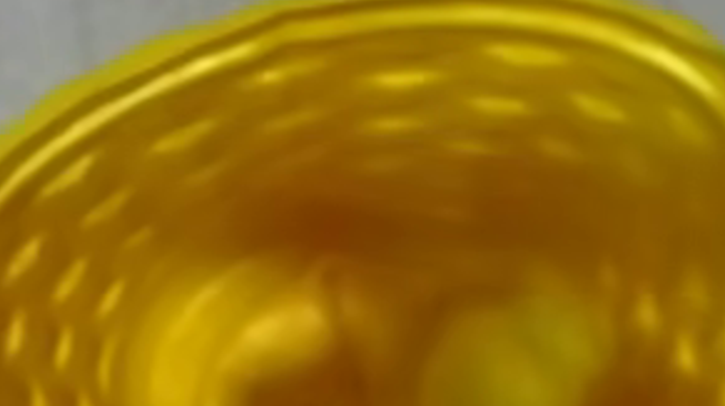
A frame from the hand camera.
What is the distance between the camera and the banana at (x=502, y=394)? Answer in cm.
24.8
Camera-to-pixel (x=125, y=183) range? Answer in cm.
20.5
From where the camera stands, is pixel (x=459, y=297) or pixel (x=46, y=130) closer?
pixel (x=46, y=130)
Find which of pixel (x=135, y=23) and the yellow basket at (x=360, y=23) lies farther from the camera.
pixel (x=135, y=23)
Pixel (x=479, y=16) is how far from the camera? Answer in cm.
19.1
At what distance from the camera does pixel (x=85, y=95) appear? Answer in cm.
18.1
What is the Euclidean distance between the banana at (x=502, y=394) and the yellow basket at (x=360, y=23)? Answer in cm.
10.9
